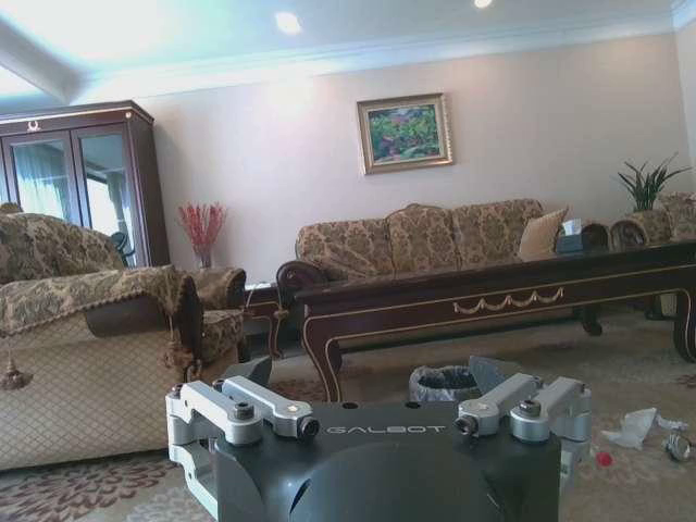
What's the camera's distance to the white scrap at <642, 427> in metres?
1.20 meters

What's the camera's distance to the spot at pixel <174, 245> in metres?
3.77 meters

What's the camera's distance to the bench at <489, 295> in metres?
1.74 meters

